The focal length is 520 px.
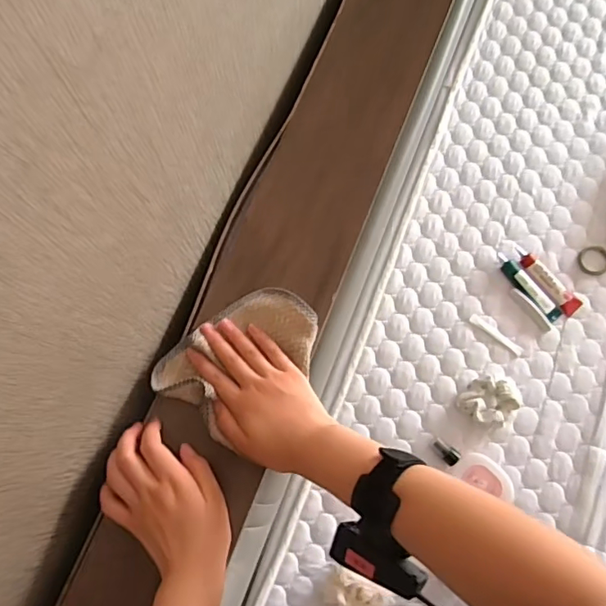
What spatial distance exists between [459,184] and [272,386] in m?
0.52

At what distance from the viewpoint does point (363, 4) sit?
593 millimetres

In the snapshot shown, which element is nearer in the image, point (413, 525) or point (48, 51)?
point (48, 51)

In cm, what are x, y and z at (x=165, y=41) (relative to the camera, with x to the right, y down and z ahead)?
(-8.5, -16.1, 32.1)

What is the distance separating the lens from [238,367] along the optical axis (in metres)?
0.47

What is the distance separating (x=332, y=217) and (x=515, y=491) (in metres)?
0.45

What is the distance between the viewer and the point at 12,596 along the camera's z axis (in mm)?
399

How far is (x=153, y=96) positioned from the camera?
1.088 ft

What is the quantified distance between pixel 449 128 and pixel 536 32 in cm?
24.0

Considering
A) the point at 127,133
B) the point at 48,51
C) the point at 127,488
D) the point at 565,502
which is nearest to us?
the point at 48,51

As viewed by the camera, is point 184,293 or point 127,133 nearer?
point 127,133

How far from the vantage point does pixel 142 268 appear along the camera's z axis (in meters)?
0.41

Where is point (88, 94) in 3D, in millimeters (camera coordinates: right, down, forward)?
(-112, -108, 271)

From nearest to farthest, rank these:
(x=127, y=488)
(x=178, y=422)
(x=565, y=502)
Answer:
1. (x=127, y=488)
2. (x=178, y=422)
3. (x=565, y=502)

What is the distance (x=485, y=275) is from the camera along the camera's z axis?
0.77 m

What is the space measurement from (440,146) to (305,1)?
35.6cm

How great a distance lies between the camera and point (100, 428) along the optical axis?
447mm

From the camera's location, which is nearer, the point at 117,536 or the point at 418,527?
the point at 418,527

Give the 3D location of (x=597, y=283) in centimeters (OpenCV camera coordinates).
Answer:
(43.4, -2.8, 76.9)

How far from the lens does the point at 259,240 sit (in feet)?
1.72

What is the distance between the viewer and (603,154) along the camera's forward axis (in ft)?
2.71

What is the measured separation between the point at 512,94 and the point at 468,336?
420 millimetres

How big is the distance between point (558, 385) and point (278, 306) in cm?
46.5
